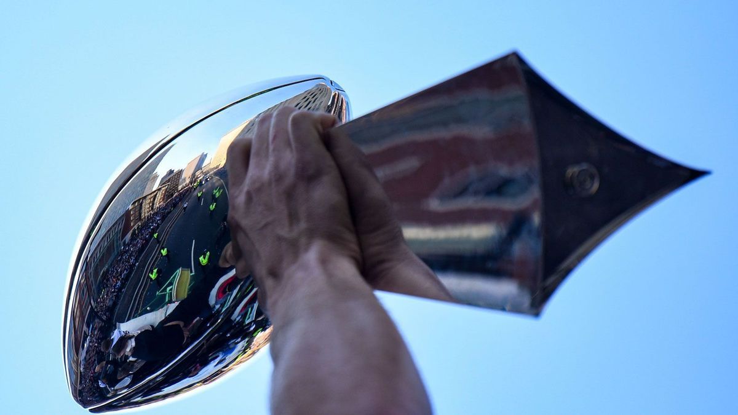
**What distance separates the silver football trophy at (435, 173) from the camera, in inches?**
About 31.7 in from the camera.

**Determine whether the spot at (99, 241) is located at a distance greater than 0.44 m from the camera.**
yes

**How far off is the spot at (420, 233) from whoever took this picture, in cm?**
Close to 81.4 cm.

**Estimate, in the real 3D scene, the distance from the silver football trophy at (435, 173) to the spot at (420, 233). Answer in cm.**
I get 4.6 cm.

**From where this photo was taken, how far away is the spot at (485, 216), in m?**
That's 0.767 m.

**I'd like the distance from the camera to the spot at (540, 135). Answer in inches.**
The depth is 29.3 in.

